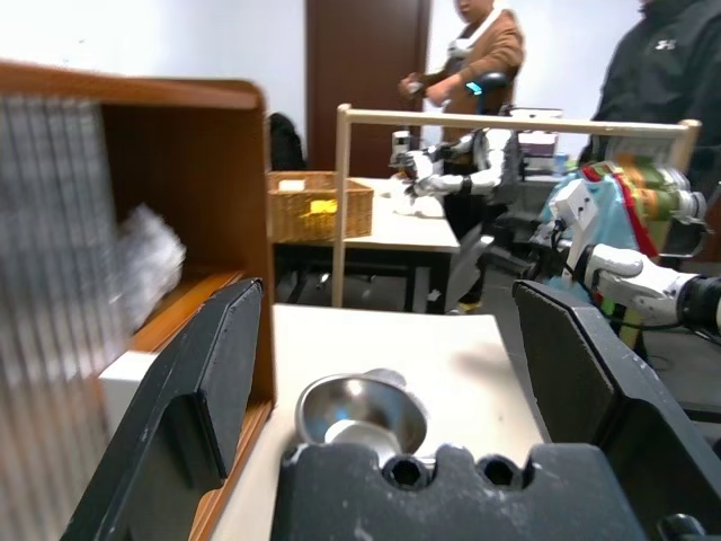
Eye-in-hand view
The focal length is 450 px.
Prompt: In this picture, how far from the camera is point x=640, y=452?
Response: approximately 0.070 meters

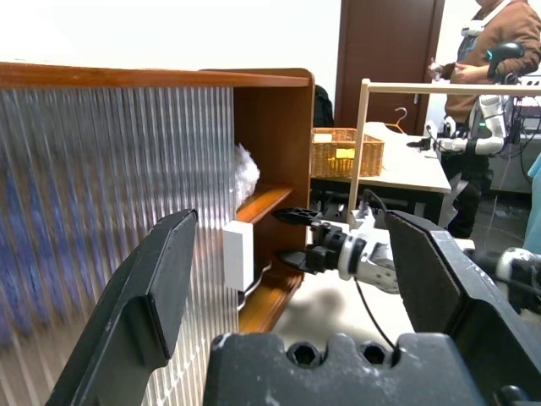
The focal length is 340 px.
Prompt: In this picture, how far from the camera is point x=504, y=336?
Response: approximately 0.065 meters

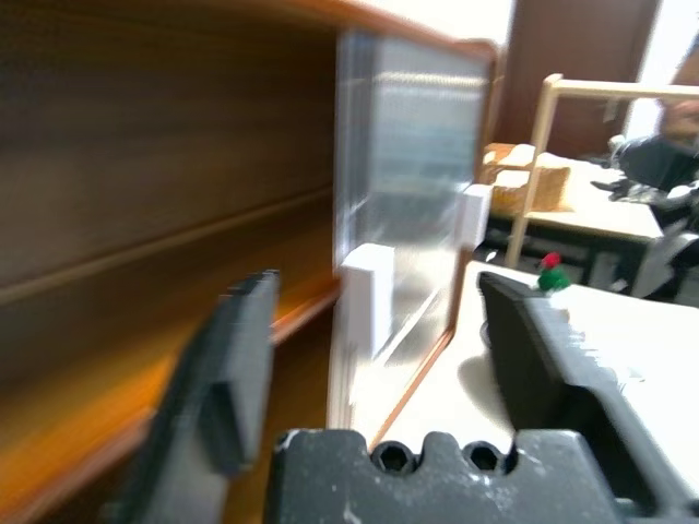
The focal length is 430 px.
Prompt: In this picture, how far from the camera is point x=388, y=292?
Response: approximately 0.274 meters

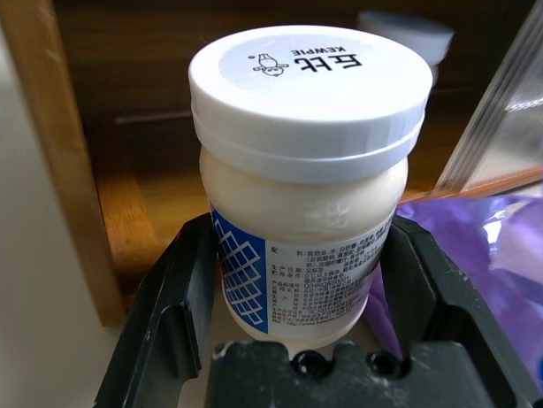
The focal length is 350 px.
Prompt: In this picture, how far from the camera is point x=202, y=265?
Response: approximately 0.086 meters

